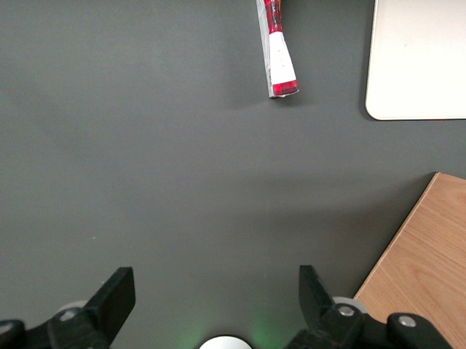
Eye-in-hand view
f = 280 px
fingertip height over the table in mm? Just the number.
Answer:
421
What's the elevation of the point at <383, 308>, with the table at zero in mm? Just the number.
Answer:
100
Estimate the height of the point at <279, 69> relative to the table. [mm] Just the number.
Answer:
101
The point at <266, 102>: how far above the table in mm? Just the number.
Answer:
0
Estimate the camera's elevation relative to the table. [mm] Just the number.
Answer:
566
